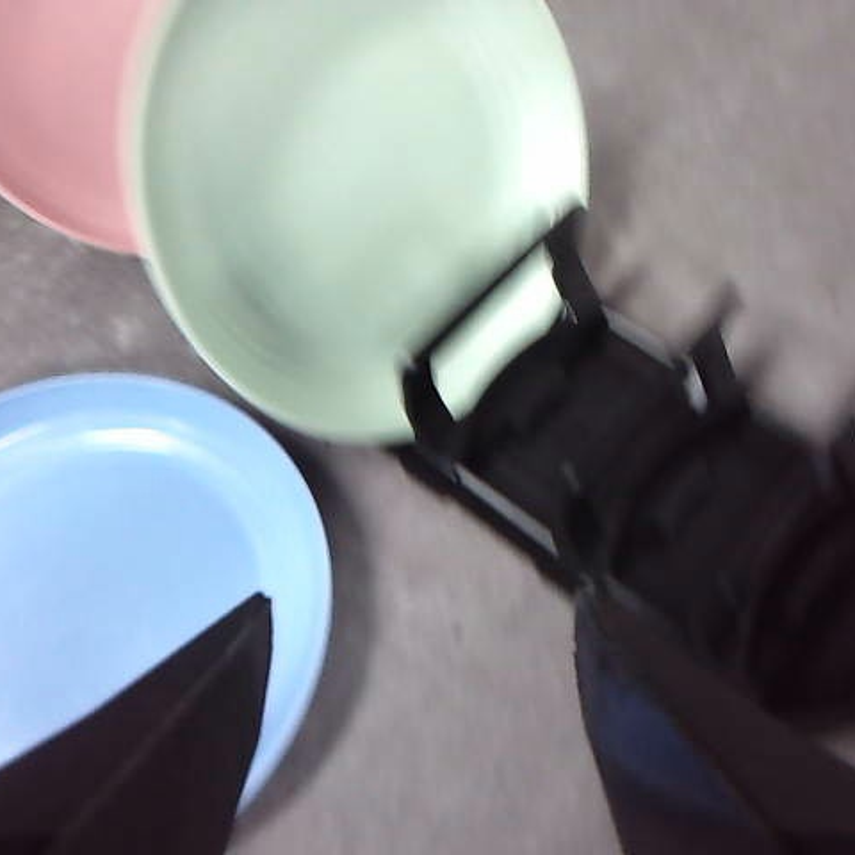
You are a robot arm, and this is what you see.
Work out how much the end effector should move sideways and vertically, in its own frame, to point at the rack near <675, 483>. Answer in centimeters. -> 10.1 cm right, 6.6 cm down.
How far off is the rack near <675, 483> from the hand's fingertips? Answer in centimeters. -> 22.2 cm.
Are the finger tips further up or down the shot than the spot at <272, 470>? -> Down.
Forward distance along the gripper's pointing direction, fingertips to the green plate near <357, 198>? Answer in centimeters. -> 22.1 cm.
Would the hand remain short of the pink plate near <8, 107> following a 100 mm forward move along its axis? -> Yes.
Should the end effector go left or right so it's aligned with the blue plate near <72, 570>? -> Left.
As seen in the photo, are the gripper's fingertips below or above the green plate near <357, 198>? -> Below.
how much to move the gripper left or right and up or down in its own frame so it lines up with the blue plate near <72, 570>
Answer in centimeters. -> 13.8 cm left, 9.6 cm down.
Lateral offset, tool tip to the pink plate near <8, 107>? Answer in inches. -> 6.6 in left.
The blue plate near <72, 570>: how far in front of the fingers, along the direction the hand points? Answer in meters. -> 0.171 m.
